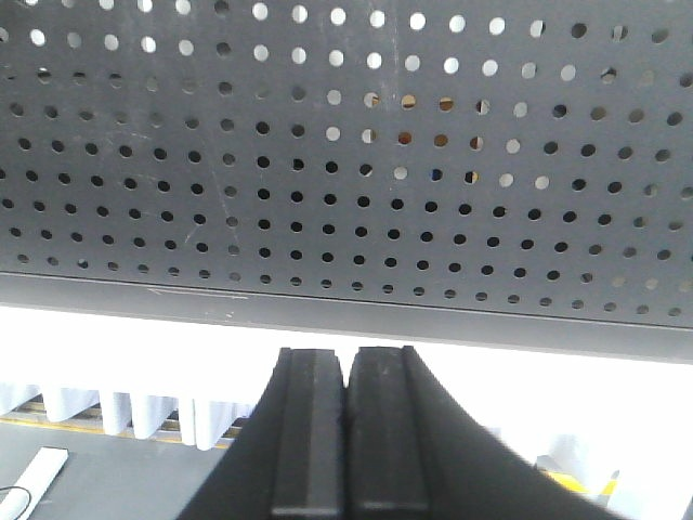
farther-by the spot at pixel [266, 114] vs the spot at pixel [247, 421] - 15cm
the spot at pixel [530, 332] z distance from camera - 28cm
the spot at pixel [331, 17] camera range - 22cm
